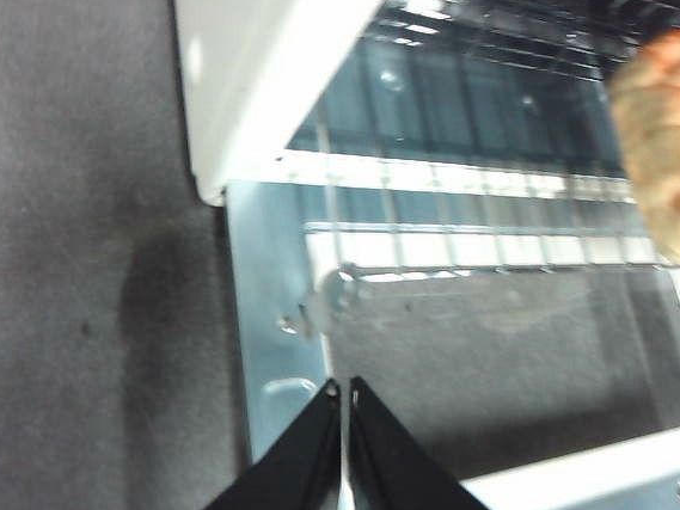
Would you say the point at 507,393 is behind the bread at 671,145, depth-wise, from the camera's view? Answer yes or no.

Yes.

